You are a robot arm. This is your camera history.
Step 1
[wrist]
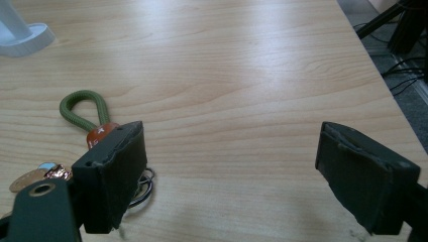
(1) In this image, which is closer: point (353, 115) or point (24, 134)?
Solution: Point (353, 115) is the nearer one.
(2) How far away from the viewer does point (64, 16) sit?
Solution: 13.7 inches.
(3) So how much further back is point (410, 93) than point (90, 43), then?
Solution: 28.1 inches, approximately.
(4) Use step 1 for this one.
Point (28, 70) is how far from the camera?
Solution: About 9.7 inches from the camera.
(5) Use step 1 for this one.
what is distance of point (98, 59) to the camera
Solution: Around 9.5 inches.
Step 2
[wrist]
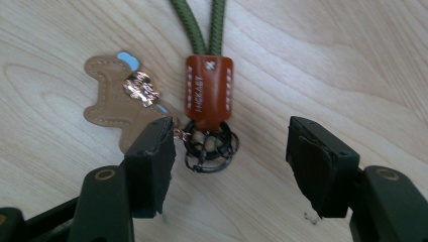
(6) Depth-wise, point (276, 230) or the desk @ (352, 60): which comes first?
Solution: The desk @ (352, 60) is closest.
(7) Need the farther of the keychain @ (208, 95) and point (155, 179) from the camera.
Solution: Probably the keychain @ (208, 95).
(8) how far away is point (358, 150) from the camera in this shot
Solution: About 5.5 inches from the camera.
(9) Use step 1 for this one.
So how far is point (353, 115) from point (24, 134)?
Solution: My estimate is 9.7 inches.
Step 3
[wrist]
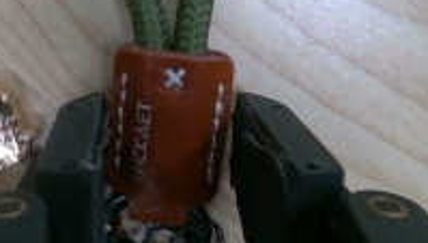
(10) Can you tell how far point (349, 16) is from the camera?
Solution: That's 4.2 inches.
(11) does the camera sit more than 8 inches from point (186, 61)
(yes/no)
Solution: no
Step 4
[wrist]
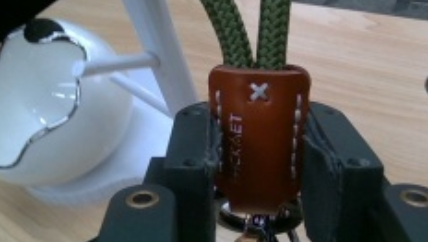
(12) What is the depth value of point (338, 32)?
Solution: 15.9 inches or so.
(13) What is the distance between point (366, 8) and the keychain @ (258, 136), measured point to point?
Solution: 59.1 inches
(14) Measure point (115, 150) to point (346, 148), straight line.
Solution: About 11.4 inches apart.
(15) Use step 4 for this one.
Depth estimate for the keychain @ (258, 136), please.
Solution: 3.4 inches.
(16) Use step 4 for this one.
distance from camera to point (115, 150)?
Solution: Looks like 13.6 inches.
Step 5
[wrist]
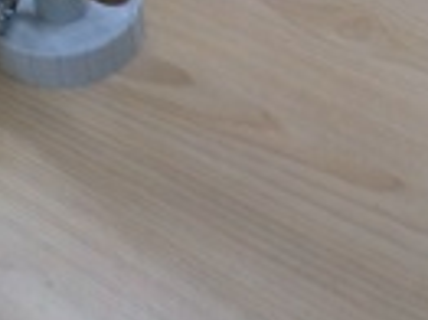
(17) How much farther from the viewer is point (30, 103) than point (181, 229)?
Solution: Approximately 1.3 inches.
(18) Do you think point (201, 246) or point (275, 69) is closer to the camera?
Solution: Point (201, 246) sits closer.
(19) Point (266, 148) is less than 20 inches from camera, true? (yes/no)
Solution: yes
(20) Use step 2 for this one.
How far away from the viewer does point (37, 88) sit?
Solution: Close to 4.6 inches.
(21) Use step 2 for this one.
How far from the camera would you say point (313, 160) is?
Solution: Its depth is about 3.1 inches.
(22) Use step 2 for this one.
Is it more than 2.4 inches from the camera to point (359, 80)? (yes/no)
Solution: yes
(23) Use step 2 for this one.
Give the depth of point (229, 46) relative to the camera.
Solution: 4.6 inches or so.
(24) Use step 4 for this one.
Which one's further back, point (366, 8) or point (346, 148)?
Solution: The farther one is point (366, 8).
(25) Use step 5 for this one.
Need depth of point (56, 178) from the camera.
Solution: Close to 9.2 inches.
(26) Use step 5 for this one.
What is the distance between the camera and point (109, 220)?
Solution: Depth: 8.8 inches.
